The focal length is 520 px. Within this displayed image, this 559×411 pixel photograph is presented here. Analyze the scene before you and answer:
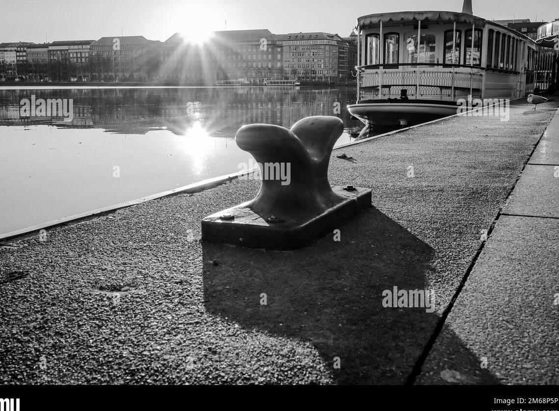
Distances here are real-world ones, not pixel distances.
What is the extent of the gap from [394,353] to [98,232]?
2344 millimetres

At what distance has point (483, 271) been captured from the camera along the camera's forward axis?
2.66 m

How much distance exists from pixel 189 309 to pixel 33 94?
57.9m

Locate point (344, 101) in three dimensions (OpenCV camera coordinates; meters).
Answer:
(6.48, -10.39, 51.42)

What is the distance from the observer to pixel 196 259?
9.49 feet

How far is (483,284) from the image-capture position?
97.7 inches

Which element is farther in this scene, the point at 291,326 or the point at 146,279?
the point at 146,279

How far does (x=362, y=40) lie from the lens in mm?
20026

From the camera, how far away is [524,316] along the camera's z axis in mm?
2144

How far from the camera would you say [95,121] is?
20735mm

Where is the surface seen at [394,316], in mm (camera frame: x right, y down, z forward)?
(479, 461, 2178)

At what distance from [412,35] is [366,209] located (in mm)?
17015

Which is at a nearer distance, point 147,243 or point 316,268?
point 316,268

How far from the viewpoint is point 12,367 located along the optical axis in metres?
1.77

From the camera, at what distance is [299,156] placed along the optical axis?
332cm

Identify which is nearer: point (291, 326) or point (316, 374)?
point (316, 374)

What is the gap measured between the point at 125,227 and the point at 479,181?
11.2 ft

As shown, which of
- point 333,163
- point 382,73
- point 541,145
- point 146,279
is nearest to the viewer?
point 146,279

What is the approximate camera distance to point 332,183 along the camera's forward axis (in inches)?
200

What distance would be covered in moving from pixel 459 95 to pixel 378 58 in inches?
136

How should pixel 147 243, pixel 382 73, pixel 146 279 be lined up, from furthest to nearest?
1. pixel 382 73
2. pixel 147 243
3. pixel 146 279

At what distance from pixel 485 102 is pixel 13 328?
1931 centimetres

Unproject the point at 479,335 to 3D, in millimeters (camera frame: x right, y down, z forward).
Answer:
(757, 492, 1987)
